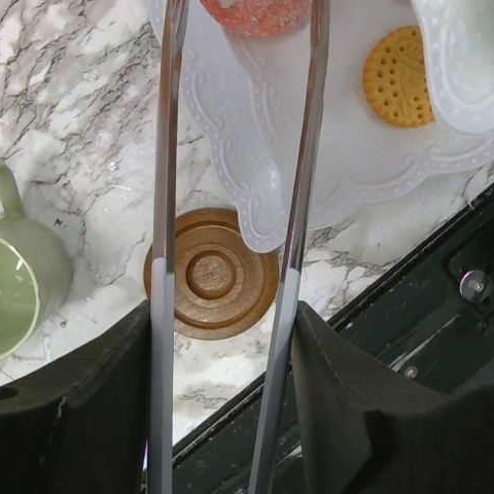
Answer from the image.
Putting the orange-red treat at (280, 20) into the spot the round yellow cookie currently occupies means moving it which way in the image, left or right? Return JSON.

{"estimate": "right"}

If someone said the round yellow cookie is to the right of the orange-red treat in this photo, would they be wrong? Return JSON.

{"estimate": "no"}

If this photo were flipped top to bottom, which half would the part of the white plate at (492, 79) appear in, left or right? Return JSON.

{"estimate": "right"}

